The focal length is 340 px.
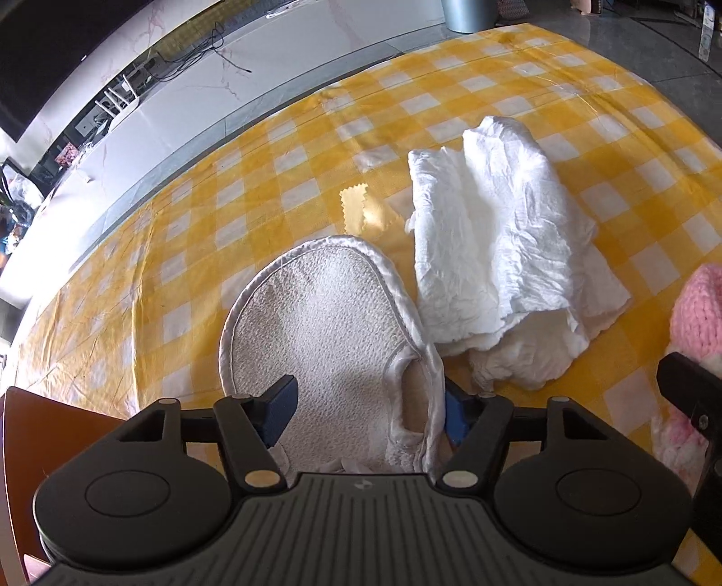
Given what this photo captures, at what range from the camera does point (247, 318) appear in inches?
7.11

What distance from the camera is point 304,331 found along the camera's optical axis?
163mm

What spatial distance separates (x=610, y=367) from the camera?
0.133 m

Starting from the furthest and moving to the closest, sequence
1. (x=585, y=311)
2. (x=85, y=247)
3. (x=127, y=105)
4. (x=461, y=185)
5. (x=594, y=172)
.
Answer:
(x=85, y=247) → (x=127, y=105) → (x=594, y=172) → (x=461, y=185) → (x=585, y=311)

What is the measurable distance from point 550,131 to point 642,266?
0.124m

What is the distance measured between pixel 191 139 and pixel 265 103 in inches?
15.20

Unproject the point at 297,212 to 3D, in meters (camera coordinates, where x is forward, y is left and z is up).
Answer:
(0.236, 0.047, 0.064)

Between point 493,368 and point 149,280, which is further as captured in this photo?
point 149,280

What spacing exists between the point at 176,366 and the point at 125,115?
149.1cm

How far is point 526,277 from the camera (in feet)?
0.391

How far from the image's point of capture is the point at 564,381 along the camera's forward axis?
0.456ft

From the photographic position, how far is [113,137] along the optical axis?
1046mm

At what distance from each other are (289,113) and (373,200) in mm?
190

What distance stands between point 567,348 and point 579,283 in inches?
1.30

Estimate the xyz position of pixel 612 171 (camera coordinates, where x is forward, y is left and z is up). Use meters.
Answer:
(0.176, -0.175, 0.091)

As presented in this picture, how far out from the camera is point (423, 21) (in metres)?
1.100

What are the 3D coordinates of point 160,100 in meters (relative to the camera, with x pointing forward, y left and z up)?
(1.029, 0.838, 0.835)

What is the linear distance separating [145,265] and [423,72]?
332 millimetres

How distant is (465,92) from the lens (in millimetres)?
247

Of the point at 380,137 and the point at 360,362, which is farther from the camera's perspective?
the point at 380,137

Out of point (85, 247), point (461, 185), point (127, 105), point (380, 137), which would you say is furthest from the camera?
point (85, 247)

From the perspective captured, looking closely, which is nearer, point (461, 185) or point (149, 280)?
point (461, 185)

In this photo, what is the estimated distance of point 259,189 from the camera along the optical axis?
0.264 metres
